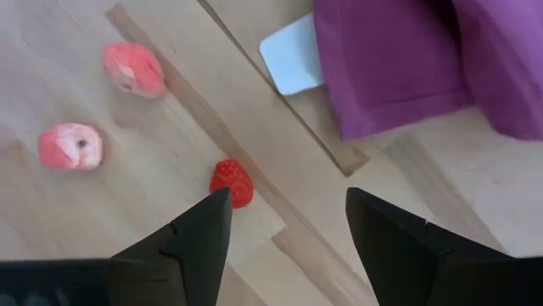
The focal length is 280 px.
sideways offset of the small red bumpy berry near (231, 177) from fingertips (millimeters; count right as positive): -32
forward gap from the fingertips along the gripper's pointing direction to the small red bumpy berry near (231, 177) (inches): 1.3
